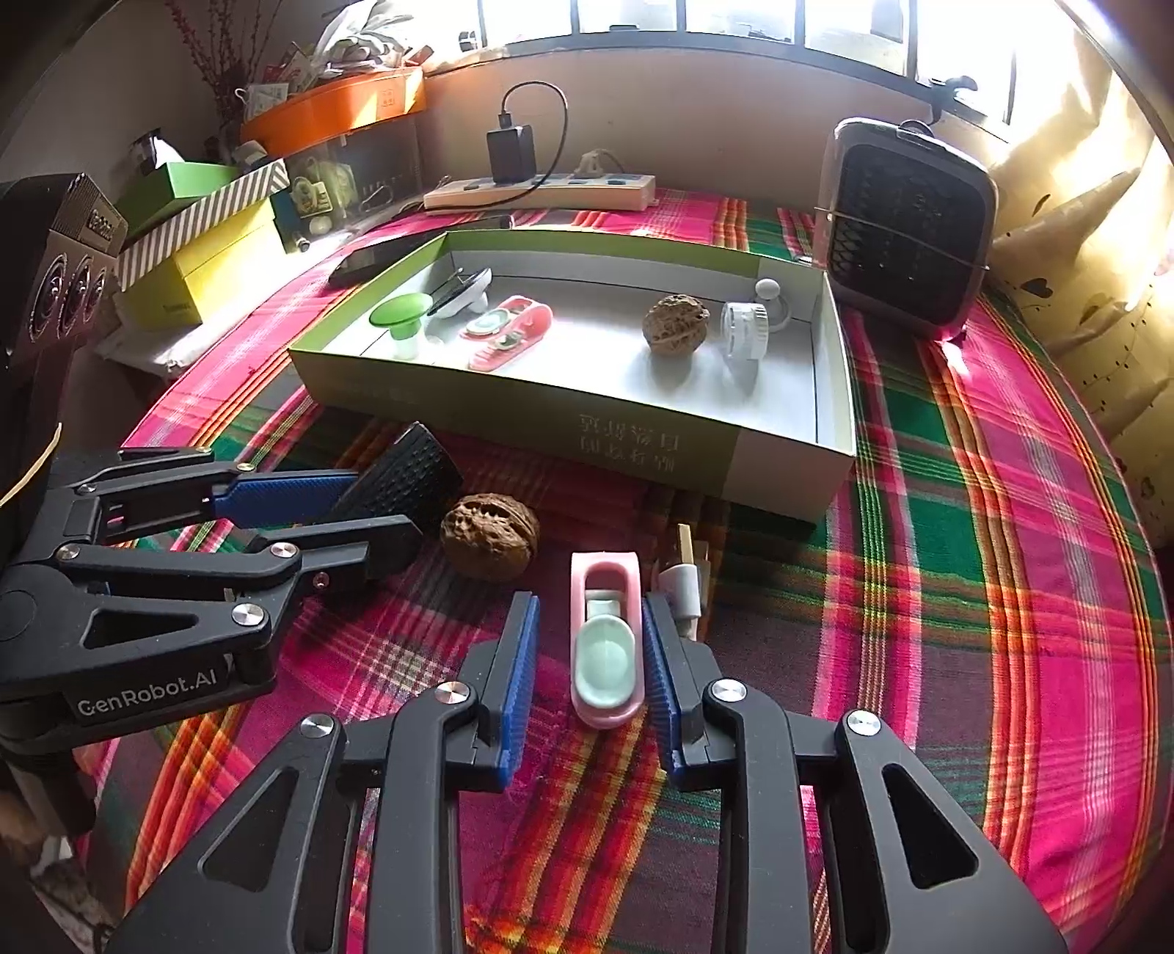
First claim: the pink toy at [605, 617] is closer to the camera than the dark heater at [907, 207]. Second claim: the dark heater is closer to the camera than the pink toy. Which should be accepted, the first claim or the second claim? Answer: the first claim
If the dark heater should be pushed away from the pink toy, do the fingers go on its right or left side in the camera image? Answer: left
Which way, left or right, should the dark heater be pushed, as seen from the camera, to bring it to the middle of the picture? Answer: left
